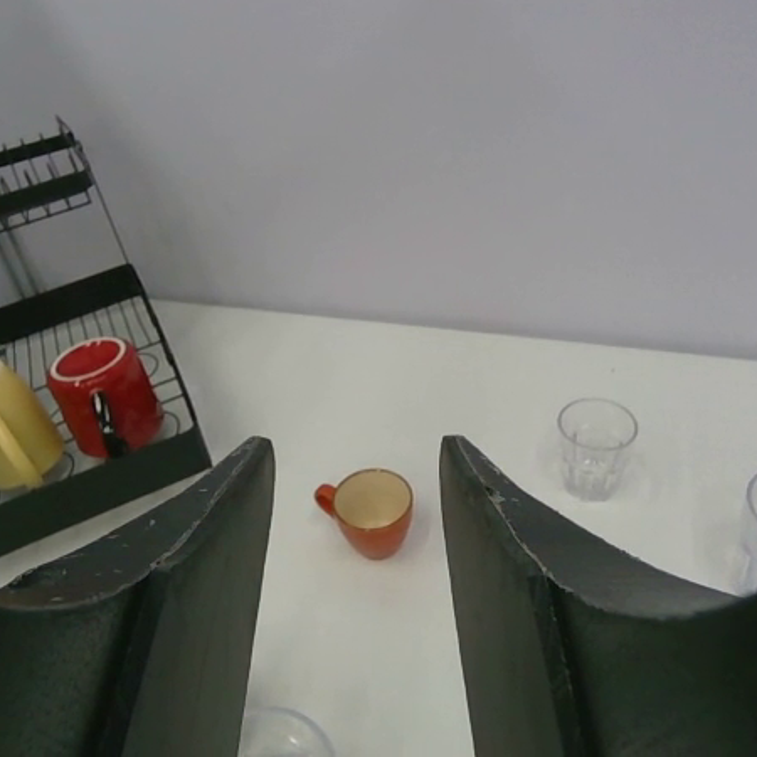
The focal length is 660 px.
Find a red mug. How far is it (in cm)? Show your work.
Pixel: (100, 386)
Edge pixels: (64, 418), (146, 376)
Apparent size = sqrt((146 - 64)^2 + (418 - 376)^2) = 92 px
Real size ≈ 8.1 cm
Distance = focal length * real size / apparent size = 660 * 8.1 / 92 = 58.1 cm
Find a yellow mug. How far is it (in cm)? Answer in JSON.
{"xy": [7, 436], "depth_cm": 56.3}
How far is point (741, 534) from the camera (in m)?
0.528
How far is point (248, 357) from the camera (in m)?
0.796
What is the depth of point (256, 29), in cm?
66.4
